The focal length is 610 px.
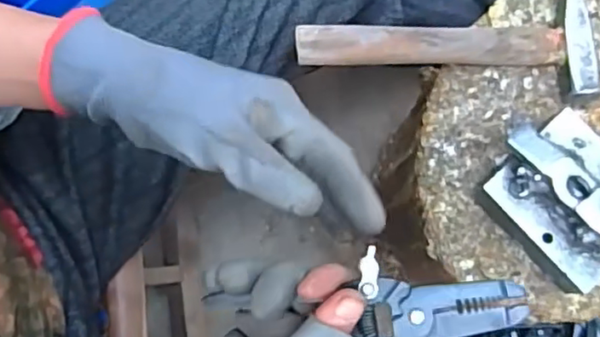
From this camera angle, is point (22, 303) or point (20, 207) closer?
point (22, 303)

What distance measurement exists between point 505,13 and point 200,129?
28.3 cm

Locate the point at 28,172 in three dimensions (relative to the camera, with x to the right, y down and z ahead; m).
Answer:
(-0.189, 0.003, 0.424)

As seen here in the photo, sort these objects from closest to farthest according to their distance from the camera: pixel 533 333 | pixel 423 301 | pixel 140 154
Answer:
1. pixel 423 301
2. pixel 140 154
3. pixel 533 333

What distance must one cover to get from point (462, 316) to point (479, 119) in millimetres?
193

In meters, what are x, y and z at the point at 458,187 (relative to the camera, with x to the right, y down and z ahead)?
(0.112, 0.013, 0.428)

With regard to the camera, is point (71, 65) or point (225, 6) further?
point (225, 6)

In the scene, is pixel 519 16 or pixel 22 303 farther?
pixel 519 16

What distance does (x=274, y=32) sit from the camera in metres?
0.47

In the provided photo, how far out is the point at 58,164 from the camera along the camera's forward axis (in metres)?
0.43

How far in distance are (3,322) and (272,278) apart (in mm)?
169

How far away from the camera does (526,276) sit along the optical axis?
16.42 inches

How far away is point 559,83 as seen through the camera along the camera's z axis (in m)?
0.44

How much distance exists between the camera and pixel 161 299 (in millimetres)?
758

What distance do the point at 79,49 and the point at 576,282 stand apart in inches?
12.68

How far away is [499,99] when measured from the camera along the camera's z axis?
0.44 m

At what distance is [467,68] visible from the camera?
0.44 m

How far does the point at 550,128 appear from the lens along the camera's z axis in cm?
40.2

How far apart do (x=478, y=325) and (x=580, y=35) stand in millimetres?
248

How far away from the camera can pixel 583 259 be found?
15.10 inches

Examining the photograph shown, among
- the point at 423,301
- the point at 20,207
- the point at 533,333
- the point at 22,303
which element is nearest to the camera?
the point at 423,301

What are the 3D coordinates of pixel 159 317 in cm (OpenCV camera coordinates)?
(-17.3, 18.4, 75.0)

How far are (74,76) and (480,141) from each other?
0.905 ft
